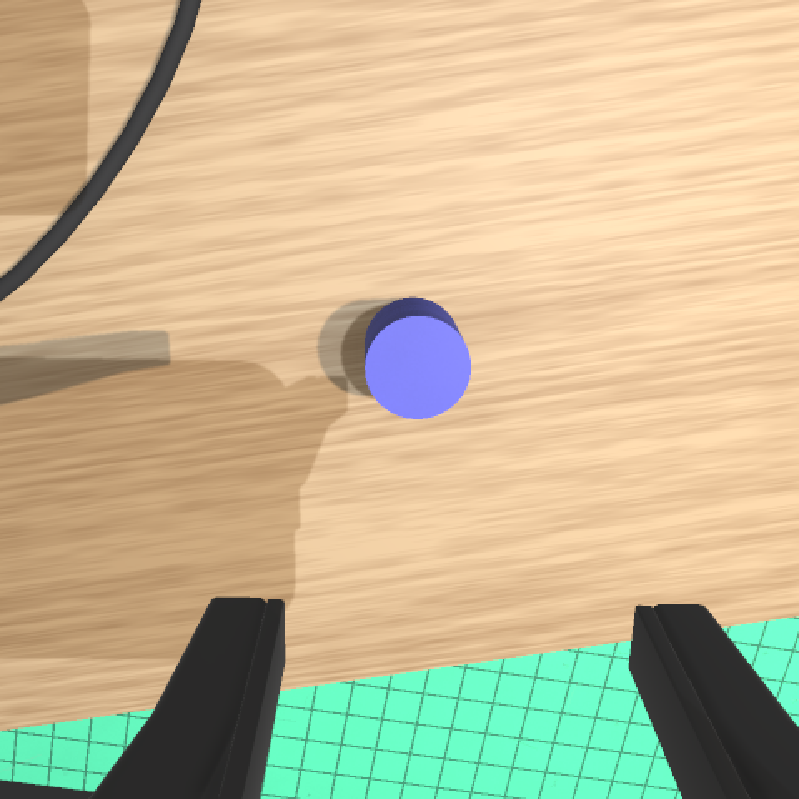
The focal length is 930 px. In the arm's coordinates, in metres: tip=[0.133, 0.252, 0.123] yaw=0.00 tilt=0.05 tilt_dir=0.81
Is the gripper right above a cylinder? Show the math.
Cylinder: at (415, 358)
Going straight down, the gripper lands at: (401, 345)
Offset right in the image ≈ 0.004 m
Offset up in the image ≈ -0.005 m
Image right, in the arm's axes = (cos(yaw), sin(yaw)) = (cos(0.00), sin(0.00)) = (1.000, 0.000)
Image up, in the arm's axes = (-sin(yaw), cos(yaw)) = (0.000, 1.000)
Move = offset right × image right + offset up × image up = 0.004 × (1.000, 0.000) + (-0.005) × (0.000, 1.000) = (0.004, -0.005) m
Target = tip + move = (0.133, 0.252) + (0.004, -0.005) = (0.137, 0.247) m
Distance to move = √(0.004² + (-0.005)²) = 0.006 m
Lined up (within 0.02 m)? 0.006 < 0.02, so yes
